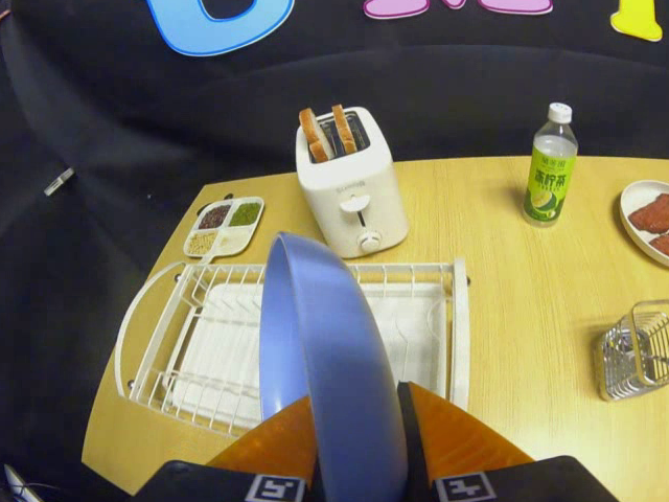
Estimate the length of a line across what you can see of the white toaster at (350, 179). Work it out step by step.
Actual span: about 11.4 cm
Edge pixels: (303, 192), (394, 169)
Span in the image = sqrt((394 - 303)^2 + (192 - 169)^2) = 94 px
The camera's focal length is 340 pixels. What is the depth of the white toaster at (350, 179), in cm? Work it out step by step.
Depth = focal length * actual span / span in the image = 340 * 11.4 / 94 = 41.2 cm
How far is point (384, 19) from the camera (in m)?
0.45
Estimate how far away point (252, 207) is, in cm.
60.6
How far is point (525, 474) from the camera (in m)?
0.06
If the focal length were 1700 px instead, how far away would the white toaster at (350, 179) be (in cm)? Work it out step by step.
Depth = focal length * actual span / span in the image = 1700 * 11.4 / 94 = 206.2 cm
